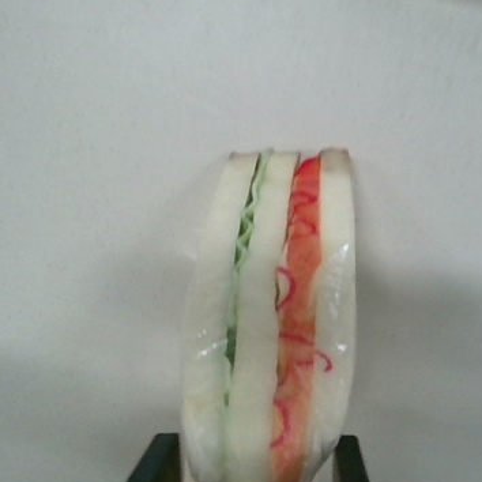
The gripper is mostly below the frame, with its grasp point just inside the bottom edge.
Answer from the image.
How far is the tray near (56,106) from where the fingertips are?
15.0 centimeters
